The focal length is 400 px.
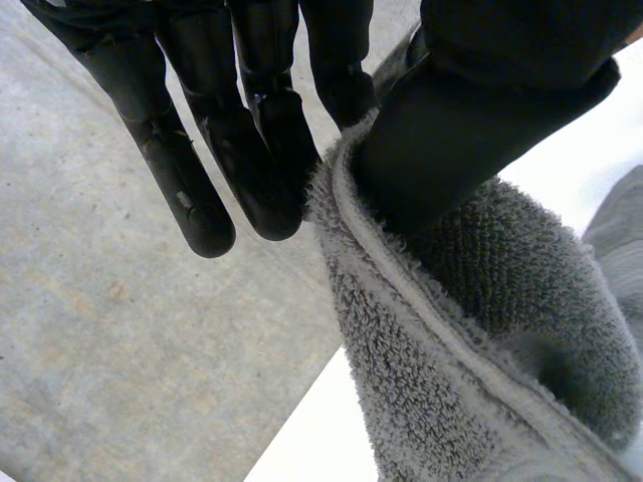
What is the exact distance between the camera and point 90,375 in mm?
693

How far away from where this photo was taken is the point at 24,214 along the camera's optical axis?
69.9 centimetres

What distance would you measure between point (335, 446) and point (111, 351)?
1.430 feet

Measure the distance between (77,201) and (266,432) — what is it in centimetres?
56.6

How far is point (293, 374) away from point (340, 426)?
0.224m

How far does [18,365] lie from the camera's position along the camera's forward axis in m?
0.665

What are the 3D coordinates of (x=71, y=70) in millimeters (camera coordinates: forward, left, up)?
(754, 484, 336)

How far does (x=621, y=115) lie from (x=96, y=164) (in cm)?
86.3

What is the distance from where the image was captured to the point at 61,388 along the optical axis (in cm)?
67.8

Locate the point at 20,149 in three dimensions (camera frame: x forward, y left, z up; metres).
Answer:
(0.711, 0.549, 0.173)

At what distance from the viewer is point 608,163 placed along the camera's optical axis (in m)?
0.485

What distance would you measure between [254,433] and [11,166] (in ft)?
2.186

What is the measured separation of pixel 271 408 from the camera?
775mm

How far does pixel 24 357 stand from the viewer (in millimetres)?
669

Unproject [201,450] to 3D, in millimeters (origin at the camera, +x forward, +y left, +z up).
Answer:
(728, 225, -384)

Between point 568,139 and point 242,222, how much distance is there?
1.952 ft

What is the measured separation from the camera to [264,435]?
76.3 centimetres

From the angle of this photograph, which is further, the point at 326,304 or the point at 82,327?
the point at 326,304

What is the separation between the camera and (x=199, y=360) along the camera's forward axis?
74.8 cm
